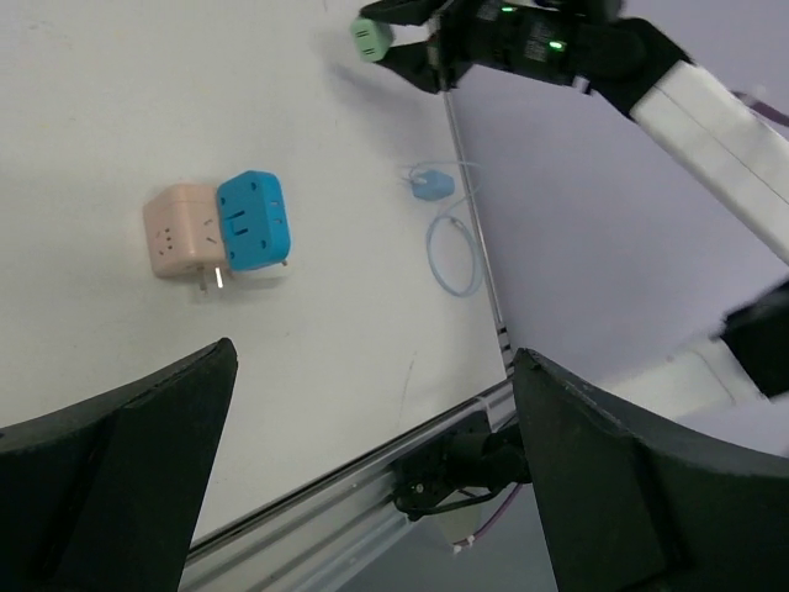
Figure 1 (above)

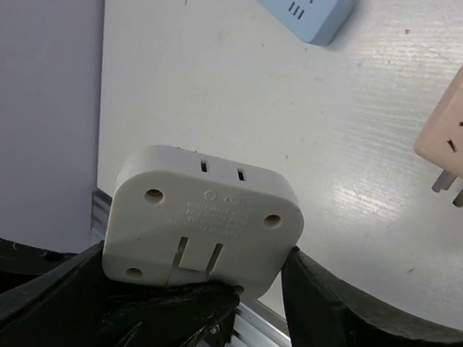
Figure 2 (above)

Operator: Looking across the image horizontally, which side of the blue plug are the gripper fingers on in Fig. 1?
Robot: right
